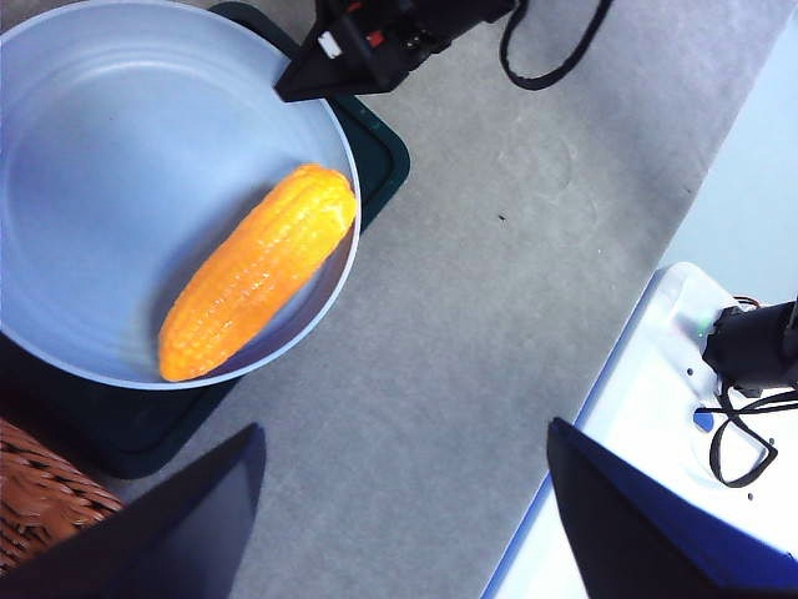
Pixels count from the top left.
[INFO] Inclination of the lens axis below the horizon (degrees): 68°
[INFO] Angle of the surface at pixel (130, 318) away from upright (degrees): 73°
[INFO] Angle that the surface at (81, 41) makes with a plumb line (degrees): 23°
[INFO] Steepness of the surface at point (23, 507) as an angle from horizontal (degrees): 46°
